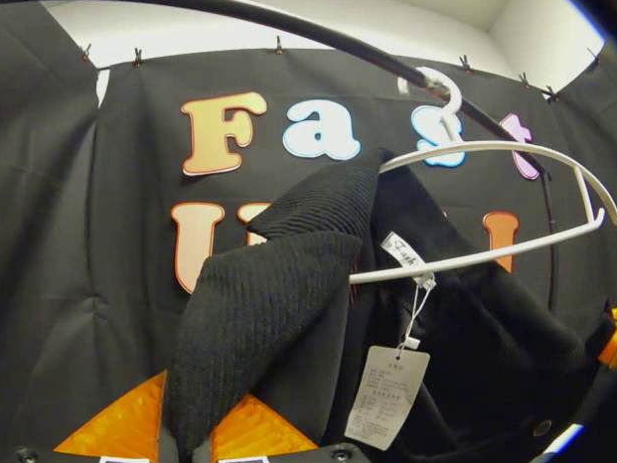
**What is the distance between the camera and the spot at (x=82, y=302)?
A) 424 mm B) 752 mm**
B)

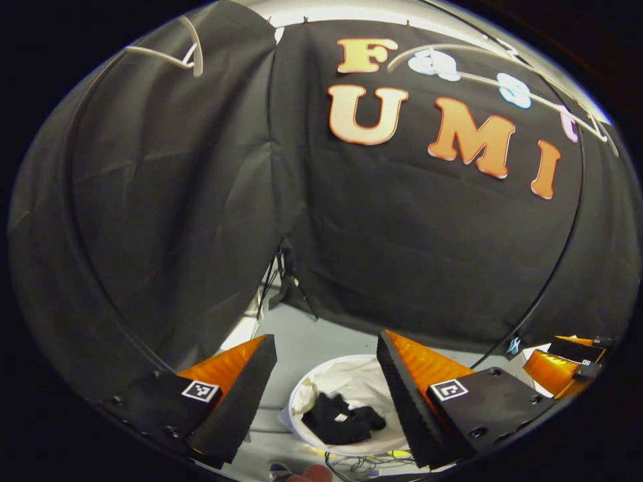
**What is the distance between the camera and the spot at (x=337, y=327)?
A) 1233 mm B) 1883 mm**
A)

